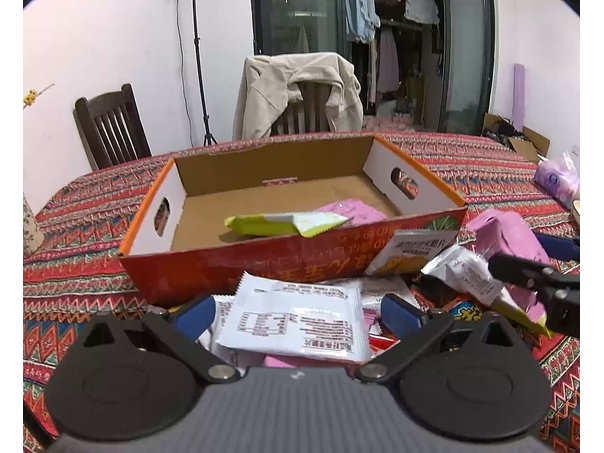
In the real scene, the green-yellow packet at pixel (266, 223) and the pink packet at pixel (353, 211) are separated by 4 inches, point to point.
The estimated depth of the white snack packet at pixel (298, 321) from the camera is 6 inches.
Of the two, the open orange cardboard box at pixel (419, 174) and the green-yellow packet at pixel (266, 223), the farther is the open orange cardboard box.
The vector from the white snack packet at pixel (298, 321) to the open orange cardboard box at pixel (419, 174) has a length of 10 inches.
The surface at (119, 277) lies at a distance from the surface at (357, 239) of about 11 inches.
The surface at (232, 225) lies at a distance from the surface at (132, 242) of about 5 inches.
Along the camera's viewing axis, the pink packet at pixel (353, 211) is 12 inches out.
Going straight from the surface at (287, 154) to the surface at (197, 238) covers 7 inches.
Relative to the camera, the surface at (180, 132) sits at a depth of 57 inches.
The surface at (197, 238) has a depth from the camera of 12 inches.
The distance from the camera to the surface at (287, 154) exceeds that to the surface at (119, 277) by 5 inches.
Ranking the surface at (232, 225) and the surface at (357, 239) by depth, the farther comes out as the surface at (232, 225).
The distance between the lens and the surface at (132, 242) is 8 inches.
